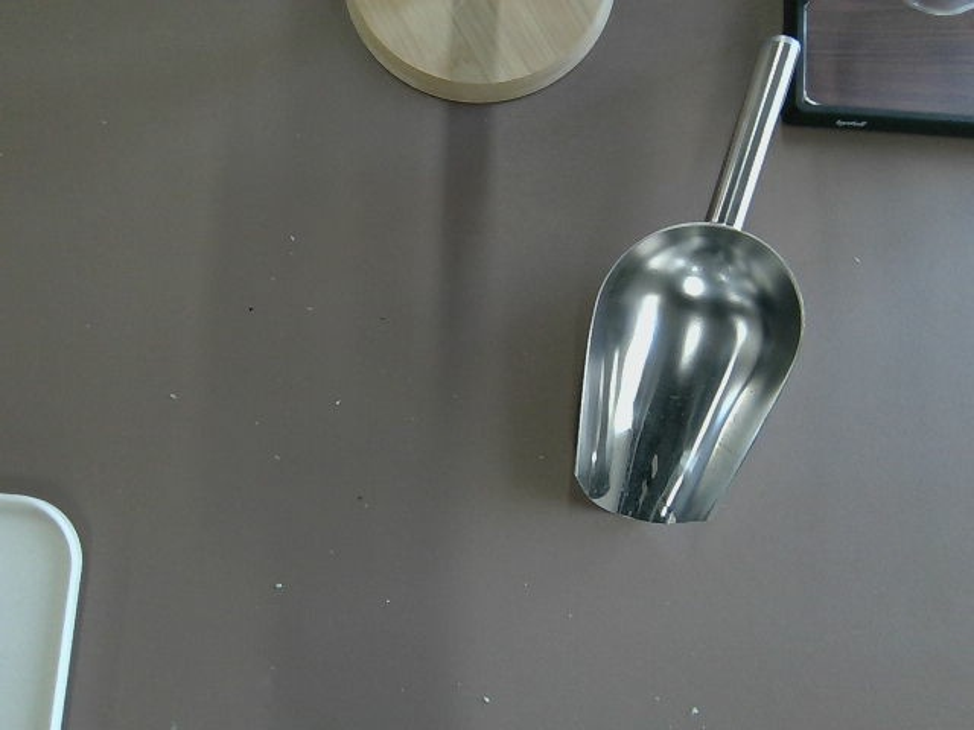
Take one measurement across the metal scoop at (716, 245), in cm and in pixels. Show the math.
Actual size ≈ 23.6 cm
Endpoints: (648, 521), (768, 41)
Size in the image = √((768 - 648)² + (521 - 41)²) = 495 px
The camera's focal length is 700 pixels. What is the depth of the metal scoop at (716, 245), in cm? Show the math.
Depth = focal length · actual size / size in the image = 700 · 23.6 / 495 = 33.4 cm
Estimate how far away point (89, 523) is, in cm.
36.0
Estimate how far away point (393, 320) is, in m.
0.372
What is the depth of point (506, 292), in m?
0.374
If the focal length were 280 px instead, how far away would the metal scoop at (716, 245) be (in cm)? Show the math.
Depth = focal length · actual size / size in the image = 280 · 23.6 / 495 = 13.3 cm
